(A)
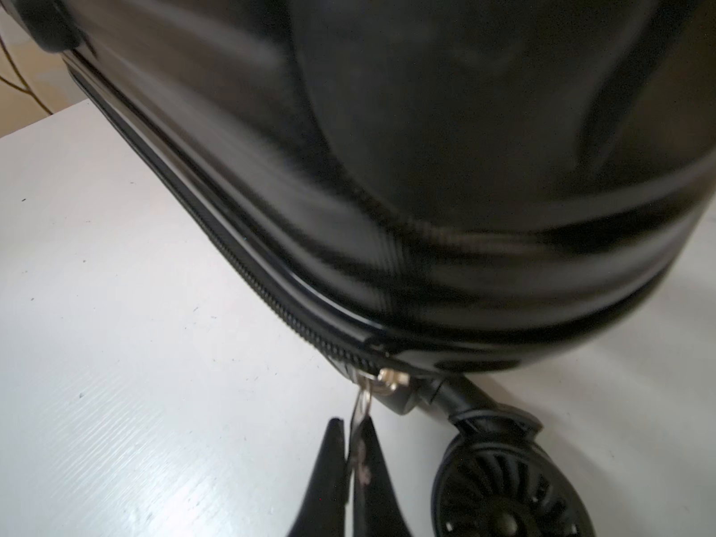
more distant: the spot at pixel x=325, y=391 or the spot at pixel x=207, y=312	spot at pixel x=207, y=312
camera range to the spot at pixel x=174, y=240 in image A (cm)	26
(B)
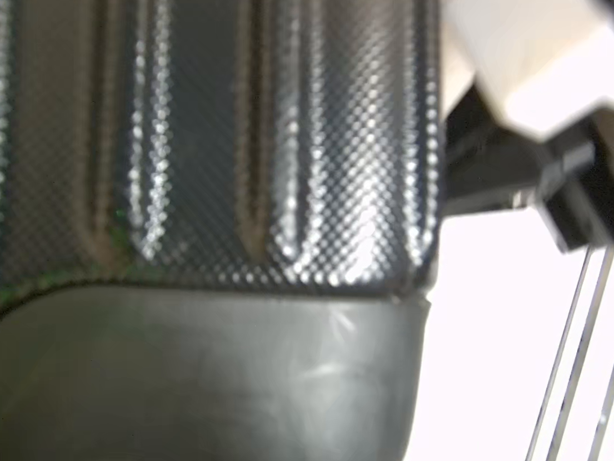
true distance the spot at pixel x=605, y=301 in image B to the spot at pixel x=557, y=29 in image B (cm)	30
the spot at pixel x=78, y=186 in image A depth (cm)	32
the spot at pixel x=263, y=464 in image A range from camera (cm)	16
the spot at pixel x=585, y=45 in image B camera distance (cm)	8
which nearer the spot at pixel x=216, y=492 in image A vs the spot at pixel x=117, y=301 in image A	spot at pixel x=216, y=492 in image A
